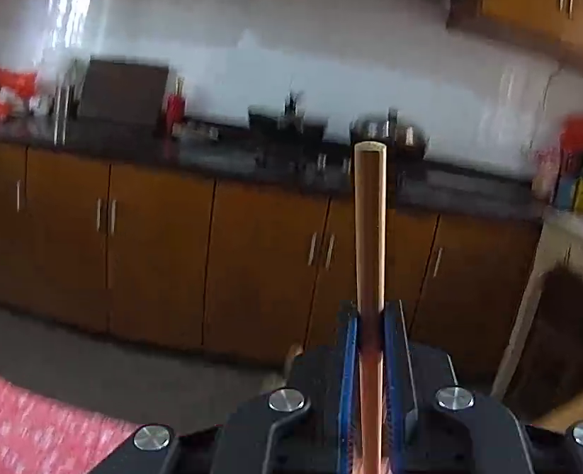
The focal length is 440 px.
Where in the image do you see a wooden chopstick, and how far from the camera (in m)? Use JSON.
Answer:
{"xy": [370, 227], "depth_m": 0.104}

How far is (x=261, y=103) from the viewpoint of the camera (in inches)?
72.91

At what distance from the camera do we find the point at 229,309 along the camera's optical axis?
152.7 cm

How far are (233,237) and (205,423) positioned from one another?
0.617 m

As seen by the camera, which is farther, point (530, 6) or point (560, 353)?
point (530, 6)

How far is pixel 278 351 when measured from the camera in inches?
62.41

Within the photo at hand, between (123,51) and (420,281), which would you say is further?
(123,51)

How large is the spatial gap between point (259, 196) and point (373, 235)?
1300 mm

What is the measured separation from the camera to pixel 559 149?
1.789 meters

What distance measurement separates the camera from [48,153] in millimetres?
1362

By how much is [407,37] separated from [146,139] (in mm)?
1198

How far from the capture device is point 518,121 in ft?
6.006

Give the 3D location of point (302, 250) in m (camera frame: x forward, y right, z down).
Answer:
(1.448, 0.035, 0.044)

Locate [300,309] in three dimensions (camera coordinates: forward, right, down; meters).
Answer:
(1.523, 0.028, 0.255)

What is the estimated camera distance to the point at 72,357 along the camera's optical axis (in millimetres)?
1454

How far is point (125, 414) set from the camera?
1259mm

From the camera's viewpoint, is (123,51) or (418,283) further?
(123,51)

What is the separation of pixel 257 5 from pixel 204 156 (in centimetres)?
77.3
